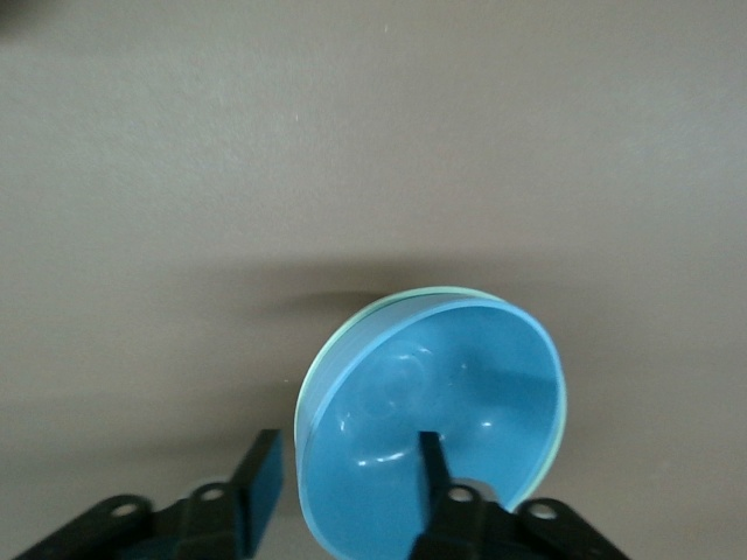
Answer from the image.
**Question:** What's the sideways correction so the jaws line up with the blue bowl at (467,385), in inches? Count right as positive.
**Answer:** 2

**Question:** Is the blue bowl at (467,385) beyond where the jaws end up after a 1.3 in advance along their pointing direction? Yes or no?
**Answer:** Yes

